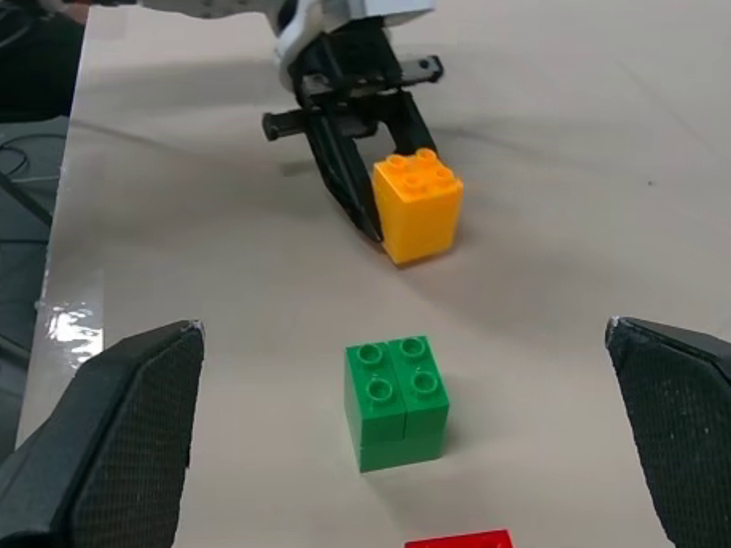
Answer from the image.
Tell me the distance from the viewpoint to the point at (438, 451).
I'd estimate 0.200 meters.
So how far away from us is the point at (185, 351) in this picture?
Estimated at 0.092 meters.
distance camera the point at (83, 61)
Estimated at 0.388 meters.
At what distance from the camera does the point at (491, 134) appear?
I'd say 0.339 meters.
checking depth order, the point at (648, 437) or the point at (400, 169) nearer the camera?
The point at (648, 437), I think.
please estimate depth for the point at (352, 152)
The point at (352, 152) sits about 0.270 meters away.
